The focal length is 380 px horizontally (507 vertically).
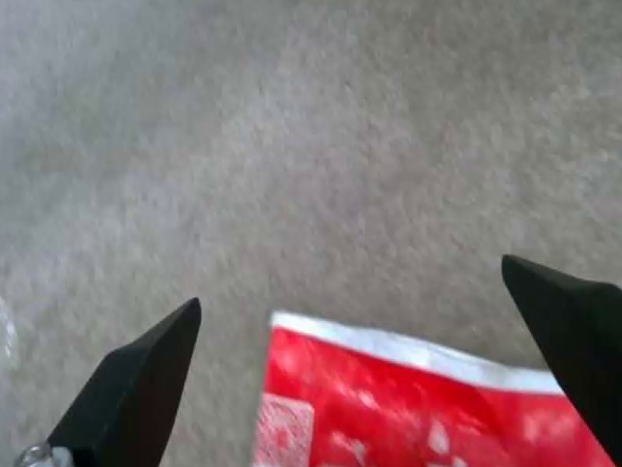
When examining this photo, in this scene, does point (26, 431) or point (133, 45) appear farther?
point (133, 45)

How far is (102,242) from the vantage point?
24.9 cm

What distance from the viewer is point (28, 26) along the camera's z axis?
0.34 m

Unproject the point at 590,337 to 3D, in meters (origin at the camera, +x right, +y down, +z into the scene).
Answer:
(0.066, 0.019, 0.088)

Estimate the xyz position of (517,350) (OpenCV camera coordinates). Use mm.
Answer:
(100, 42, 181)

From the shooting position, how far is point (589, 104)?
0.21 m

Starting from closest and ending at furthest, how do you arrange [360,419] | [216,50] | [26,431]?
[360,419], [26,431], [216,50]

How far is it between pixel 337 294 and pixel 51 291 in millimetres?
181

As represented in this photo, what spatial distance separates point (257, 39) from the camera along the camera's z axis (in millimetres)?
280

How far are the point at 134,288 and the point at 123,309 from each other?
0.01 meters

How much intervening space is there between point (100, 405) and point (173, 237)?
0.16m

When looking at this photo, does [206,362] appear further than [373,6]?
No

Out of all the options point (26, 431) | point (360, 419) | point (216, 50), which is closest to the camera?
point (360, 419)

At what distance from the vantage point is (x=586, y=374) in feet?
0.30

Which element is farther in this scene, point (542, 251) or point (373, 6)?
point (373, 6)

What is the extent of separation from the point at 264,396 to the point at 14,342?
166 mm

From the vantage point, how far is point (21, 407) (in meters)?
0.22

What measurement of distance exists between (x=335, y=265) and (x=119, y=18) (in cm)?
24.9

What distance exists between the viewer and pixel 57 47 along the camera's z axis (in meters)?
0.32

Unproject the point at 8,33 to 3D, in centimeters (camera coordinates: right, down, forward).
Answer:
(-26.5, -13.2, 34.0)

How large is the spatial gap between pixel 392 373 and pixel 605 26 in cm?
21.1

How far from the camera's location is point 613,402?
0.08 m

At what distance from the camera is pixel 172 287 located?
22.9 centimetres
